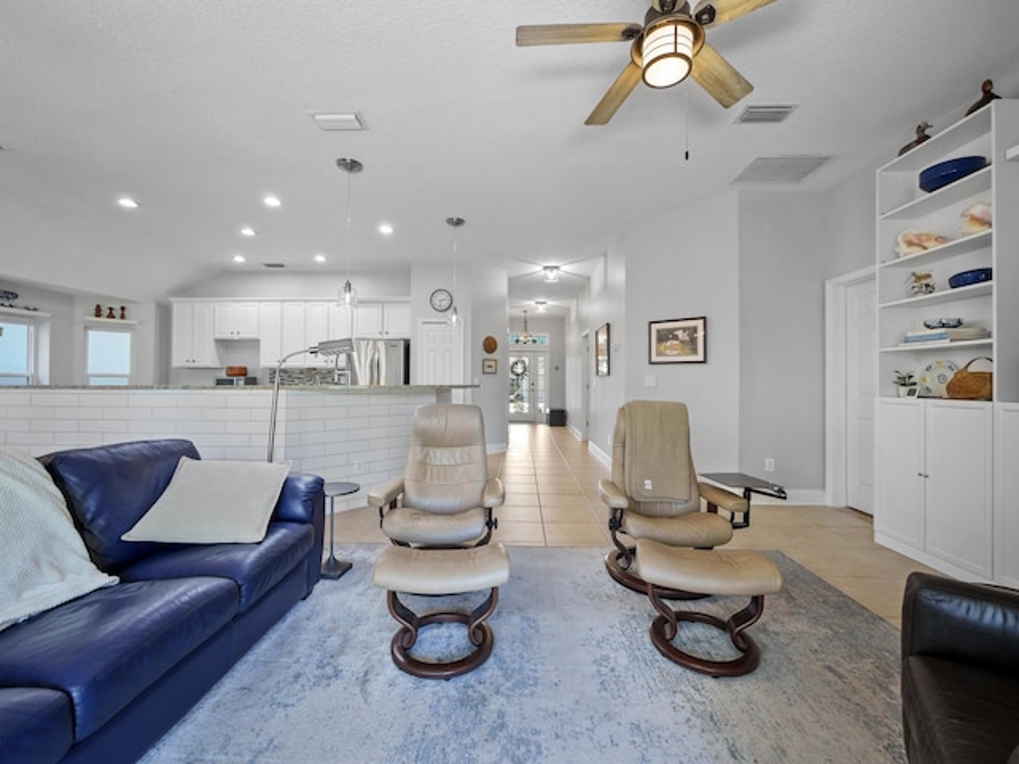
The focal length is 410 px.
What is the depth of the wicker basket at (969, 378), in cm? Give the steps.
Endpoints: (946, 384), (993, 384)
True size ≈ 28.2 cm
Apparent size = 993 - 946 = 47 px
Depth = focal length · true size / apparent size = 410 · 28.2 / 47 = 246.0 cm
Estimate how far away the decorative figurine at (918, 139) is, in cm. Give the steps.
Endpoints: (925, 121), (899, 155)
True size ≈ 28.6 cm
Apparent size = √((925 - 899)² + (155 - 121)²) = 43 px
Depth = focal length · true size / apparent size = 410 · 28.6 / 43 = 272.7 cm
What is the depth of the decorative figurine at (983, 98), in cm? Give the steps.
Endpoints: (965, 115), (1000, 96)
True size ≈ 23.3 cm
Apparent size = √((1000 - 965)² + (115 - 96)²) = 40 px
Depth = focal length · true size / apparent size = 410 · 23.3 / 40 = 238.8 cm
